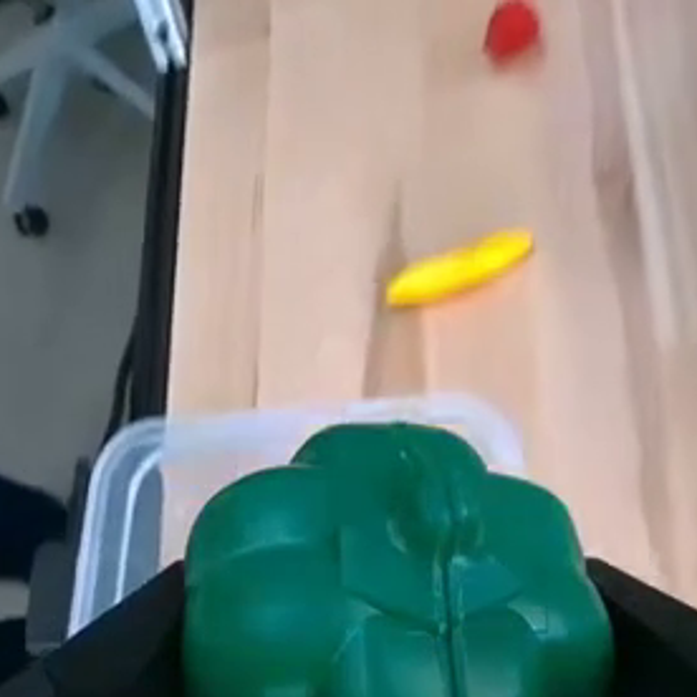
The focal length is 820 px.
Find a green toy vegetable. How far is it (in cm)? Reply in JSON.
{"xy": [397, 642], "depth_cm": 7.6}
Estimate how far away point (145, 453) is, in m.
0.328
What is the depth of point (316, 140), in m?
0.421
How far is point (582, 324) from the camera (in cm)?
33.8
